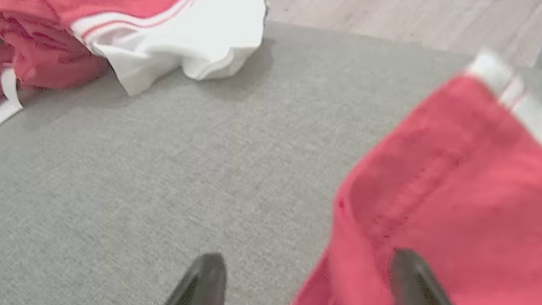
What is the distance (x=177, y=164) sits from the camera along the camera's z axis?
278mm

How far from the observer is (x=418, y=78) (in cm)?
29.7

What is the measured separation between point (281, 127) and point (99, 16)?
0.517 feet

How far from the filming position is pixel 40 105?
1.260ft

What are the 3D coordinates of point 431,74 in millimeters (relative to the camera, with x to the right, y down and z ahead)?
(95, -46, 299)

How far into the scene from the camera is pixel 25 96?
1.299 feet

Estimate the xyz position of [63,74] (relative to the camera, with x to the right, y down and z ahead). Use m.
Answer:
(-0.146, -0.054, 0.371)

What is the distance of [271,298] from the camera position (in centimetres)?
19.4

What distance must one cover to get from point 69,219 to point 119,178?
35mm

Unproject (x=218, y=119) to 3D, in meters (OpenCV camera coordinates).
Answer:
(-0.031, -0.019, 0.303)

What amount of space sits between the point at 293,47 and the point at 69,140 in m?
0.16

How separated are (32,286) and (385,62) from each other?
0.24 meters

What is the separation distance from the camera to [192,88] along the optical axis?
0.34m

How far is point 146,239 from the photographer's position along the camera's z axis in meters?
0.24

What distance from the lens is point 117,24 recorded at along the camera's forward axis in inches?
13.86

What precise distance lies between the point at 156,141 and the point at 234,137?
0.05m

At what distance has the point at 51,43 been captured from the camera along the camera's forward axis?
0.36 m

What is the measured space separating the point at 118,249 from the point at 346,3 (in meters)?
1.04
